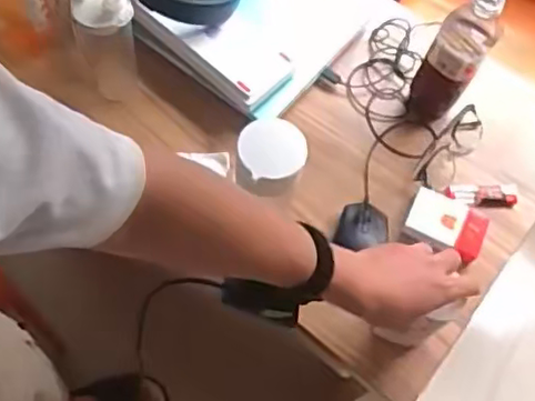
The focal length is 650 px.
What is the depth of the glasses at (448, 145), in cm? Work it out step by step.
Edges: (476, 107), (414, 181)
Actual size ≈ 12.5 cm
Size in pixels = √((476 - 414)² + (181 - 107)²) = 97 px
Distance = focal length · actual size / size in pixels = 650 · 12.5 / 97 = 83.8 cm
